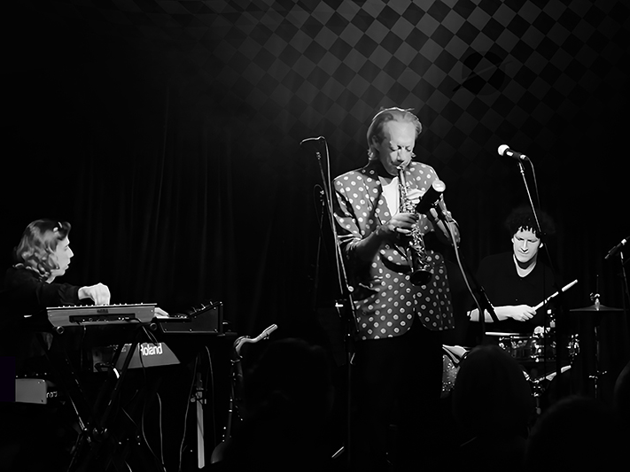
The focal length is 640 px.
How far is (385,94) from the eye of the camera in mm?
3944

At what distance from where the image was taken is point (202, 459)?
3730mm

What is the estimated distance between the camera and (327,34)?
13.0 feet

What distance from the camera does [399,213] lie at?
10.1ft

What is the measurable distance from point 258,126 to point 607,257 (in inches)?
87.4

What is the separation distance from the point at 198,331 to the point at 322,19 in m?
2.09

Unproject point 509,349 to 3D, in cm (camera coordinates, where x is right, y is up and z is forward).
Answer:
(111, -65, 367)

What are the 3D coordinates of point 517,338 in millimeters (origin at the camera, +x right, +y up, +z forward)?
(1162, -589, 3673)

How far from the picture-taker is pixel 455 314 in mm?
3784

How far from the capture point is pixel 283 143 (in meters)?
4.01

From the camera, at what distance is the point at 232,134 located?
4061 mm

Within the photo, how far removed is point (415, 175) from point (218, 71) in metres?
1.50

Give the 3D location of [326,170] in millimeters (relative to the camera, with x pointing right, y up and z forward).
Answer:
(72, 410, 3984)

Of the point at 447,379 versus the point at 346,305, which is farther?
the point at 447,379

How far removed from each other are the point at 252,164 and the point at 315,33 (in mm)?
904

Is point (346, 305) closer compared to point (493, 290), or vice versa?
point (346, 305)

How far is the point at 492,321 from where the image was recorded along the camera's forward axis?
12.5 ft

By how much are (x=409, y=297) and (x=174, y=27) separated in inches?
91.2

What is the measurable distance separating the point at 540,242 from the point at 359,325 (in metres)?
1.34

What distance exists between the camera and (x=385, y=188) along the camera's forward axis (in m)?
3.38
